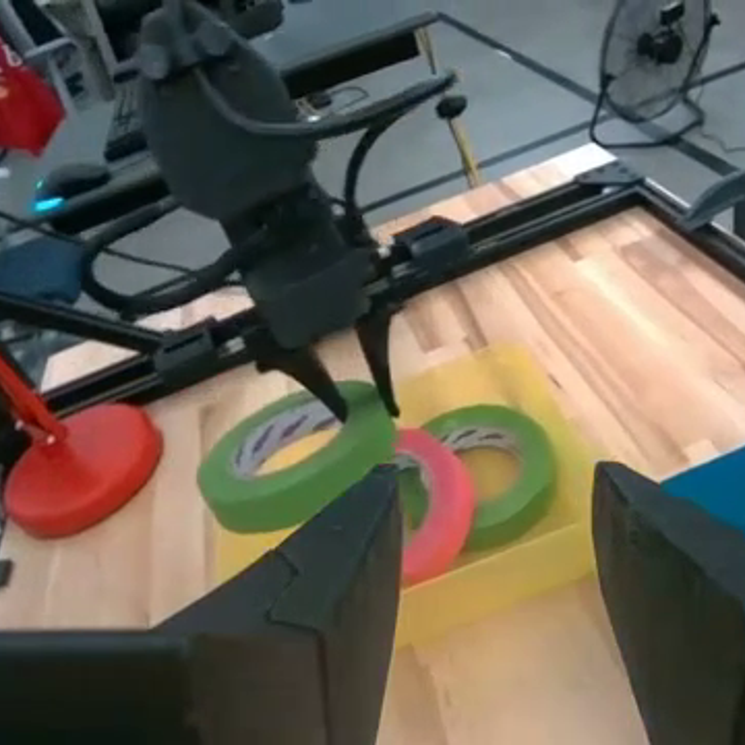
[request] What distance along the pointing axis separates the jaws from the green tape roll located at x=259, y=503?
A: 17.1 inches B: 8.7 inches
[reply] B: 8.7 inches
[request] What distance along the pointing axis separates the jaws from the pink tape roll located at x=433, y=547?
A: 10.9 inches B: 22.2 inches
[reply] A: 10.9 inches
[request] What distance along the pointing axis separates the jaws from the yellow tray located at x=501, y=576?
A: 16.8 inches B: 5.7 inches C: 9.8 inches
[reply] C: 9.8 inches
[request] how much to move the arm left or right and up or down so it lines up with the pink tape roll located at x=433, y=547
A: left by 0.6 inches, down by 8.0 inches B: left by 0.6 inches, up by 8.0 inches
[reply] A: left by 0.6 inches, down by 8.0 inches
[request] To point the jaws dead-on at the green tape roll located at x=259, y=503, how much should they move horizontally and vertically in the end effector's frame?
A: left by 4.3 inches, up by 5.4 inches B: right by 4.3 inches, down by 5.4 inches C: right by 4.3 inches, up by 5.4 inches D: left by 4.3 inches, down by 5.4 inches
[reply] D: left by 4.3 inches, down by 5.4 inches
